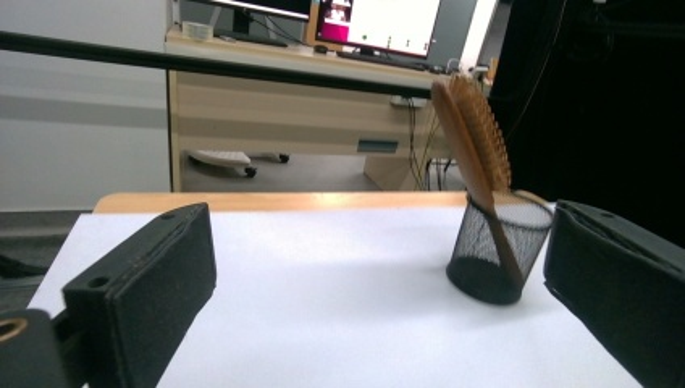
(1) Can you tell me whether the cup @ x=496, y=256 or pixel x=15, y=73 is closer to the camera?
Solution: The cup @ x=496, y=256 is nearer the lens.
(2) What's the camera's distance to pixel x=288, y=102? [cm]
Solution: It's roughly 146.0 cm from the lens.
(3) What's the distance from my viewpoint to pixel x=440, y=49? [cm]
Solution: The camera is 492.1 cm from pixel x=440, y=49.
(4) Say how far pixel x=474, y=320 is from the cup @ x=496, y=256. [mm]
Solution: Around 67 mm, point to point.
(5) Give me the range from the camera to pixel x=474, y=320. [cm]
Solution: Its depth is about 33.8 cm.
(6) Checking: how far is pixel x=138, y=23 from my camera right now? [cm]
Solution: Looks like 114.1 cm.
